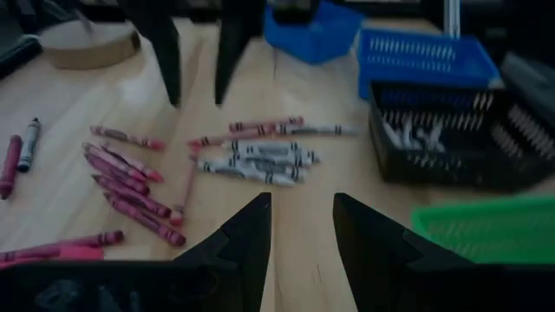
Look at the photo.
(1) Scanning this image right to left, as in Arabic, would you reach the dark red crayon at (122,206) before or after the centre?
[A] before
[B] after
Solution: B
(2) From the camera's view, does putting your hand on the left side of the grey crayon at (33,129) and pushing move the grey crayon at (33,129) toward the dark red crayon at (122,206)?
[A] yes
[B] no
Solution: A
